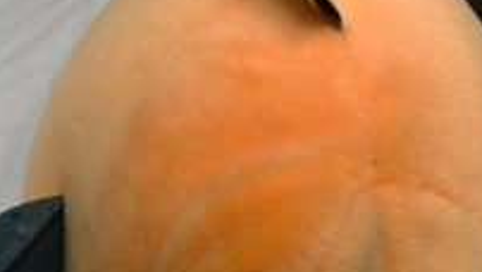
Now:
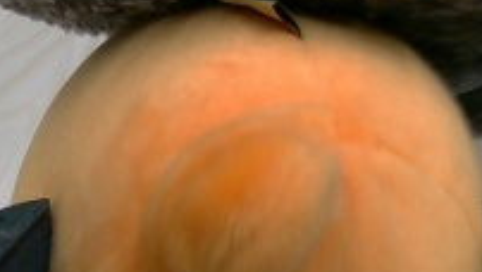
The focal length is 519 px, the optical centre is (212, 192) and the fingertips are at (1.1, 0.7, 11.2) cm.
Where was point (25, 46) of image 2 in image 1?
[47, 7]
